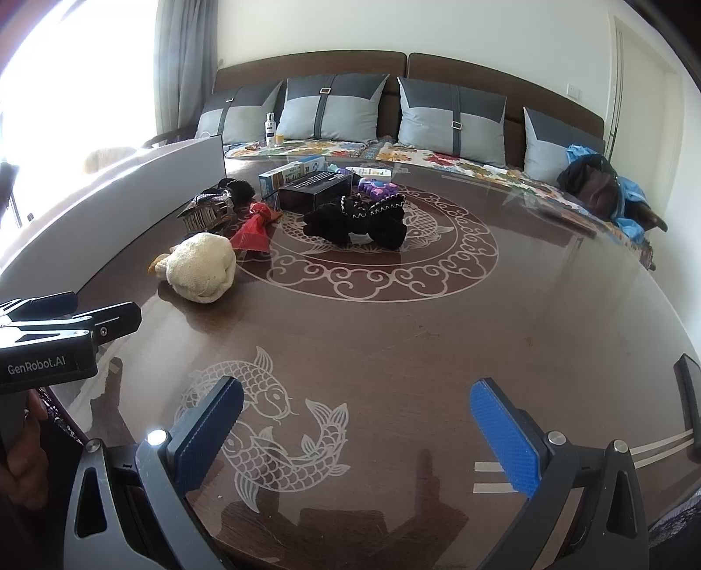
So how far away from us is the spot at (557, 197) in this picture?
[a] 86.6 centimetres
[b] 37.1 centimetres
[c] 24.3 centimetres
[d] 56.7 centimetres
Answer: a
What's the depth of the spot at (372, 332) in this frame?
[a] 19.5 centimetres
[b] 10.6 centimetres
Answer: a
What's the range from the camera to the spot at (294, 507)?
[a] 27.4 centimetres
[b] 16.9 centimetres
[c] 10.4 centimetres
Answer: c
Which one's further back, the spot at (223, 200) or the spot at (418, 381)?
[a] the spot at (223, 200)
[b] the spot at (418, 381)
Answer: a
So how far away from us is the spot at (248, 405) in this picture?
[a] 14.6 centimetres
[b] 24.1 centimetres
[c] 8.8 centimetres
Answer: a
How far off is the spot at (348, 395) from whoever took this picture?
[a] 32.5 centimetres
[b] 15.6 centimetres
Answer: b
